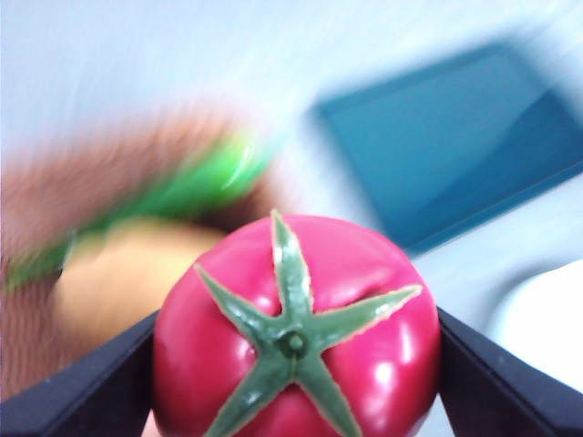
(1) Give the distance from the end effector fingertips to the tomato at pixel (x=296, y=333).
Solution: The fingertips are 2.6 cm from the tomato at pixel (x=296, y=333).
